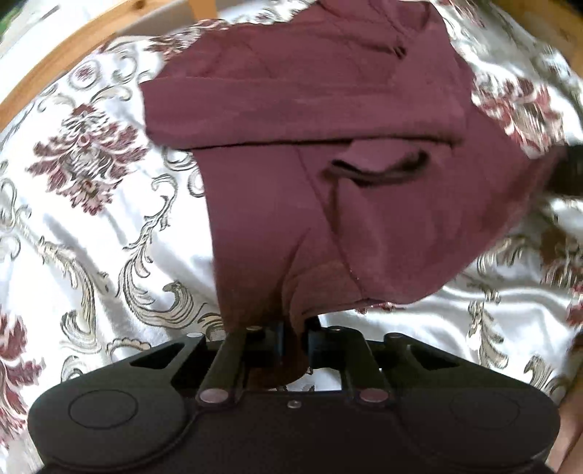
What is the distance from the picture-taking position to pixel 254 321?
179 mm

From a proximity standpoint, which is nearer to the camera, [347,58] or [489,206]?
[489,206]

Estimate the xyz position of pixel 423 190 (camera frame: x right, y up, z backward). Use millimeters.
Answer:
(108, 53, -210)

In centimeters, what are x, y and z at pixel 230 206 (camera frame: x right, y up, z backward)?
(-5.6, 4.1, -22.9)

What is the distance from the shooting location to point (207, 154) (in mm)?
260

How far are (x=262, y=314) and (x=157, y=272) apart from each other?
0.361 ft

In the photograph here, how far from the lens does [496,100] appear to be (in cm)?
24.9

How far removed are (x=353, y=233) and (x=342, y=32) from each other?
12.61 inches

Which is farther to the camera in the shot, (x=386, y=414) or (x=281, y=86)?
(x=281, y=86)

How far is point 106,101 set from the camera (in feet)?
0.926

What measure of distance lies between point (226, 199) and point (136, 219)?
0.335ft

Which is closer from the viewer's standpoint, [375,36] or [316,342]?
[316,342]

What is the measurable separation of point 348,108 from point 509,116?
0.724ft

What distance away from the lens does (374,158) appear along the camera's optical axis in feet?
0.753

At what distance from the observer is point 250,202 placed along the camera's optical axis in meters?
0.228

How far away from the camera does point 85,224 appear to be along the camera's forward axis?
21.6 centimetres

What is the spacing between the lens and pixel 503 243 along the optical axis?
0.586 ft

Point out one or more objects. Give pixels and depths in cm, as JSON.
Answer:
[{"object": "white floral bedspread", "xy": [90, 226], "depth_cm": 21.8}]
